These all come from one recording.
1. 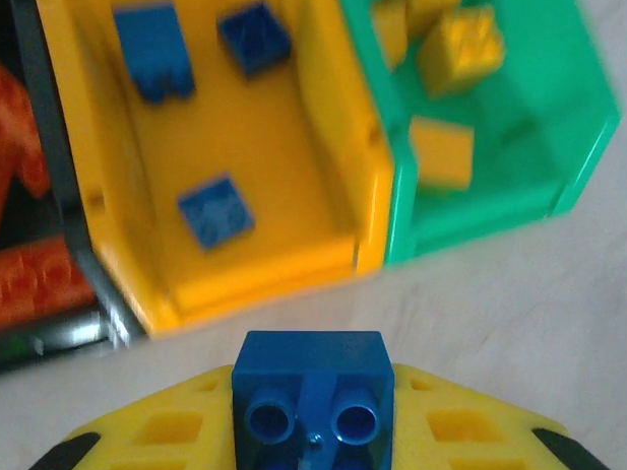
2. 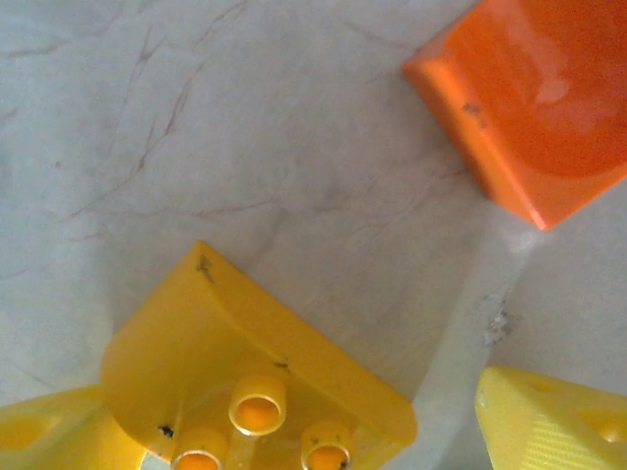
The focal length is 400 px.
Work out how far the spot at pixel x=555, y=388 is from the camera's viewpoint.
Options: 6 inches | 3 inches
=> 3 inches
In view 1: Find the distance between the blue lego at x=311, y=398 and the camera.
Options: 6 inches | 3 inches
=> 3 inches
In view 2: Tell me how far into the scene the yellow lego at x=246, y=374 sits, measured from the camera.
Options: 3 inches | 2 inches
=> 3 inches
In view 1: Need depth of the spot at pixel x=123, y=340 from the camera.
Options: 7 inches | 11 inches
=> 7 inches
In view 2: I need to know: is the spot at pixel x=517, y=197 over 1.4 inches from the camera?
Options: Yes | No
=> Yes
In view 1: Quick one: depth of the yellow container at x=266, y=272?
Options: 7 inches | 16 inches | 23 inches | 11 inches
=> 7 inches
